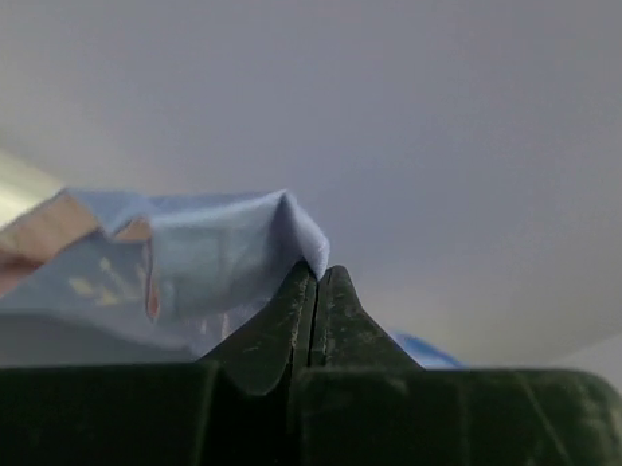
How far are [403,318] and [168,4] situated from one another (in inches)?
20.89

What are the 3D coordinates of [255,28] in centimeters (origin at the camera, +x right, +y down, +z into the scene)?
(-4.3, -15.8, 40.6)

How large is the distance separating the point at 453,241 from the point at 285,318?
0.553 metres

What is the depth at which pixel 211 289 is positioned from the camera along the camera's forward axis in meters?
0.161

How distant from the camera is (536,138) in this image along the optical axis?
19.86 inches

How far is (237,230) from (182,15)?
29.6 cm

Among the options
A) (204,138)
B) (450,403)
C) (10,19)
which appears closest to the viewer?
(450,403)

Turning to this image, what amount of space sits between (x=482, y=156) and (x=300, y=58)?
216mm

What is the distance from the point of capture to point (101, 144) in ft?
1.600

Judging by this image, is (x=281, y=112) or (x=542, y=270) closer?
(x=281, y=112)

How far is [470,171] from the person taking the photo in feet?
1.761

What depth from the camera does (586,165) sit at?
538 millimetres

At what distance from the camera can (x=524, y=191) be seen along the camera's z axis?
564mm

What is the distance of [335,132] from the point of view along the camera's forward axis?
0.489 m

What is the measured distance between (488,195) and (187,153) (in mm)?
320

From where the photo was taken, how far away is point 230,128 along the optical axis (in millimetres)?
481

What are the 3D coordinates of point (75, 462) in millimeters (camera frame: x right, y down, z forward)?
(-14, 14, 32)

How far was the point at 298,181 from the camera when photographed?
0.537 m

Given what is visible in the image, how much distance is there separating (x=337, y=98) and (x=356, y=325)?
38.6 cm

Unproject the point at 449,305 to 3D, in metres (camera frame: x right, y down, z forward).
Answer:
(0.197, 0.103, 0.738)

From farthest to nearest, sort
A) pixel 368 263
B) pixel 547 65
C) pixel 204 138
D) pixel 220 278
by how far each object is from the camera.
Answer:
1. pixel 368 263
2. pixel 204 138
3. pixel 547 65
4. pixel 220 278

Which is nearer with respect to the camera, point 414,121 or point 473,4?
point 473,4

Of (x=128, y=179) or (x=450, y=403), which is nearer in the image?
(x=450, y=403)
